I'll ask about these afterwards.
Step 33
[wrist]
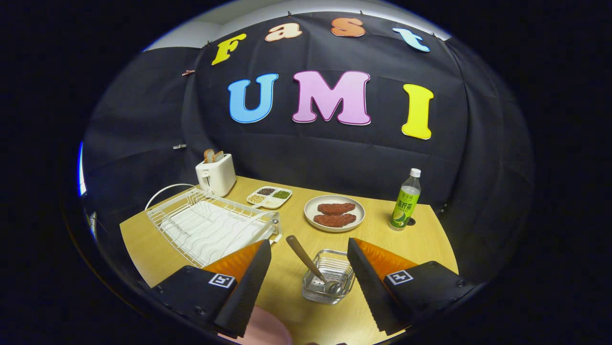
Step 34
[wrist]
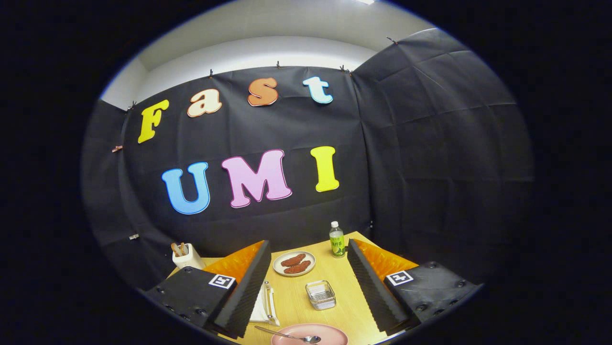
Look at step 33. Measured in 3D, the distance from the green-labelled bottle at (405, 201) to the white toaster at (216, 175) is 66 cm.
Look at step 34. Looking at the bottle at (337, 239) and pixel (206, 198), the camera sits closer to the bottle at (337, 239).
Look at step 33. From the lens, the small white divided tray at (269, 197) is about 57 cm away.
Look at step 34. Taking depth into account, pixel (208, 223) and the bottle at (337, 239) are 69 cm apart.
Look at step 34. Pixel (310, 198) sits 91 cm from the camera.
